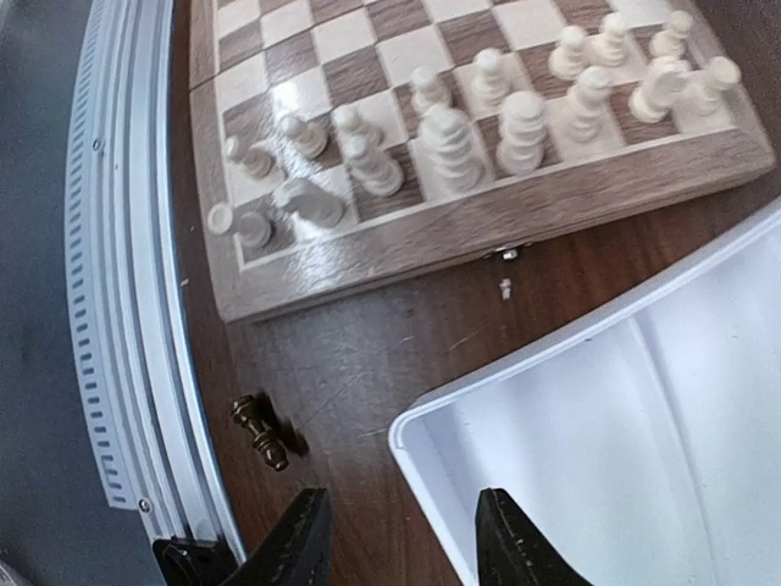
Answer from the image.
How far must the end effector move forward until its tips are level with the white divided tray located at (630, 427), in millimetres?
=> 63 mm
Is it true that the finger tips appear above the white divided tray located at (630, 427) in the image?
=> no
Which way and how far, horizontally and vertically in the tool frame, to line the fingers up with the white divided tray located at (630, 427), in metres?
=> right by 0.107 m / down by 0.038 m
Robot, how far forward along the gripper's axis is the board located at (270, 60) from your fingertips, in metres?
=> 0.167 m
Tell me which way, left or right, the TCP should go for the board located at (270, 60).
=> left
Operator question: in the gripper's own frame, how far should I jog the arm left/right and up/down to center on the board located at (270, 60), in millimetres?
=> left by 72 mm / up by 124 mm
